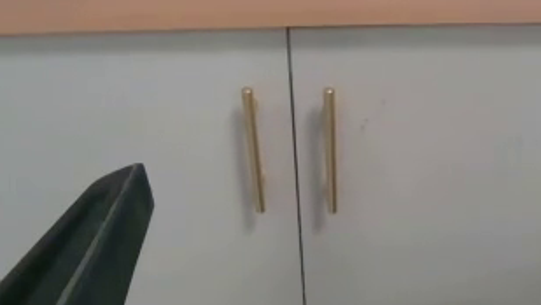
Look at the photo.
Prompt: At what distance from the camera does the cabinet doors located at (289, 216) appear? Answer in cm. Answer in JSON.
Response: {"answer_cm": 65.8}

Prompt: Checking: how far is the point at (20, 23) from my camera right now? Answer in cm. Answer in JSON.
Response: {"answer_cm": 57.0}

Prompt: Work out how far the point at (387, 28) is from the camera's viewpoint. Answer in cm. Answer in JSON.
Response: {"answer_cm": 53.8}

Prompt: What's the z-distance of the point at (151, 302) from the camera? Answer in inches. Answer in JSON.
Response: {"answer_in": 29.5}

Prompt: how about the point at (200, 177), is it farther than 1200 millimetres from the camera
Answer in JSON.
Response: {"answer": false}

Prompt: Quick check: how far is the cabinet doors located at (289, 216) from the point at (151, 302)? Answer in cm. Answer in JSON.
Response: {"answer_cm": 23.4}

